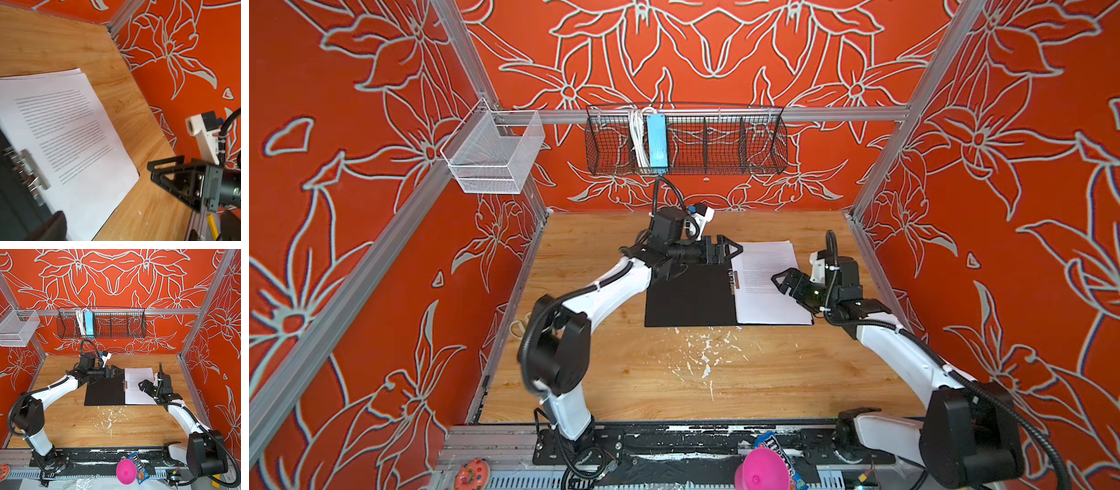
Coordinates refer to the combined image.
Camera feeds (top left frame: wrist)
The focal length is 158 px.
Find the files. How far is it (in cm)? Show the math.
Pixel: (64, 129)
Endpoints: (29, 165), (108, 116)
Span in the image = sqrt((108 - 29)^2 + (165 - 116)^2) = 93 px
True span: about 20.4 cm
Depth = focal length * true span / span in the image = 158 * 20.4 / 93 = 34.7 cm
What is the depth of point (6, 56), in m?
0.30
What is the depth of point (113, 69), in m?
0.53
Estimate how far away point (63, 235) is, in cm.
9.3
